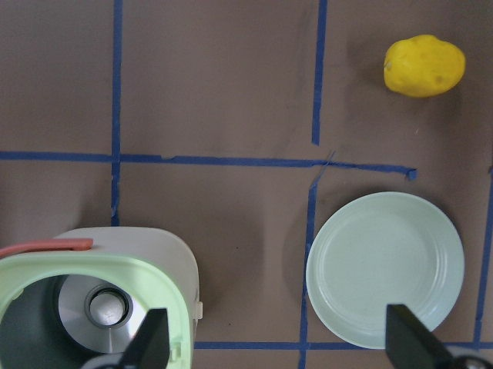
How far in front of the end effector tip, along its axis, is the open cooker @ (92, 300), in centimeters?
Answer:
Roughly 23.2 cm ahead of the tips.
Left or right: where is the open cooker @ (92, 300) relative to the jaws?
Answer:
Left, no doubt.
